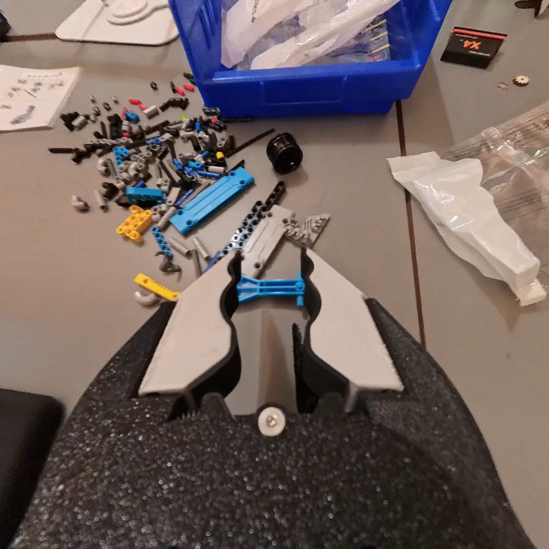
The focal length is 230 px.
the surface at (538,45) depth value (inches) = 10.5
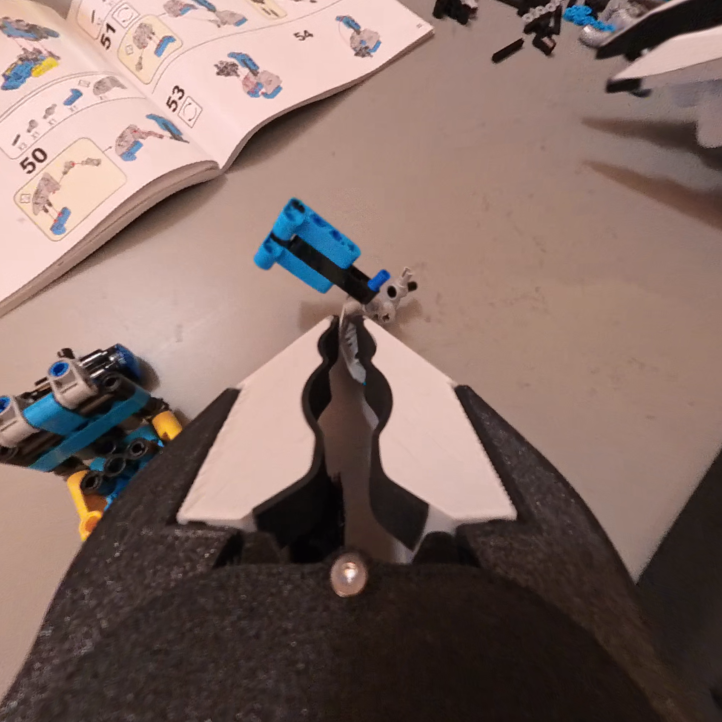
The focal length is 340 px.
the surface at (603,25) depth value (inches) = 10.1
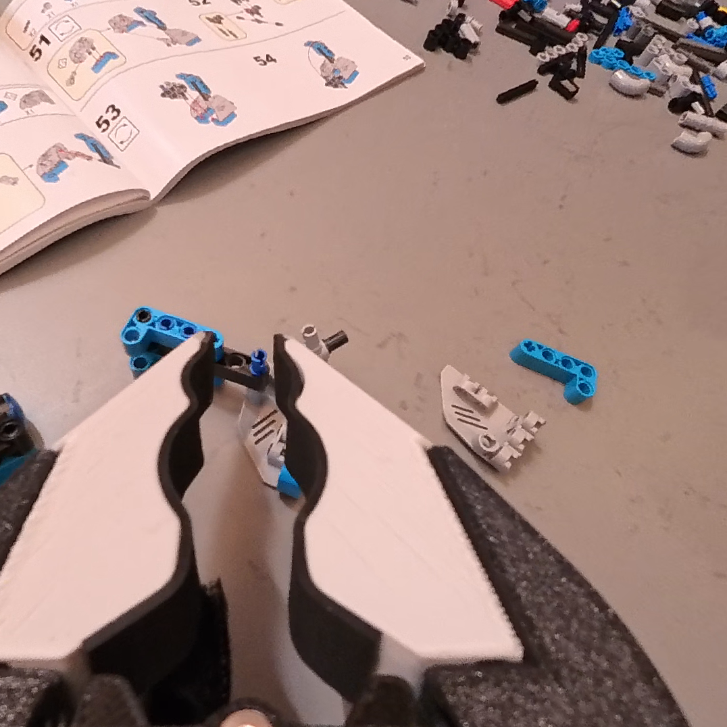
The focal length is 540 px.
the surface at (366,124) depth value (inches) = 11.1
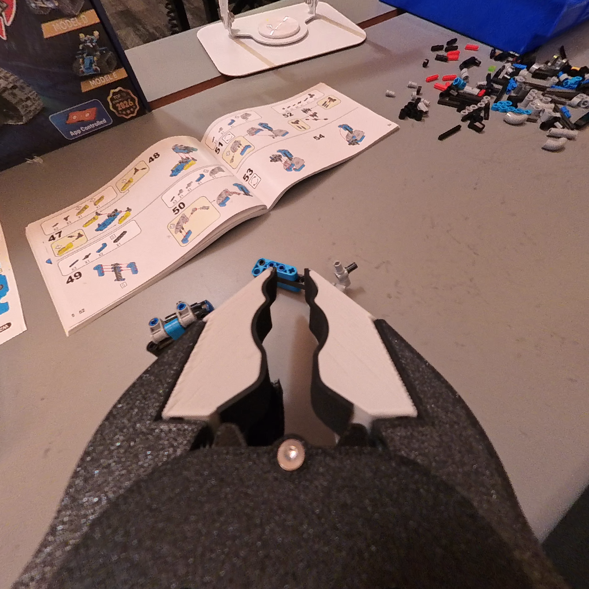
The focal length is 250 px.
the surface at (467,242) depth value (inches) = 8.2
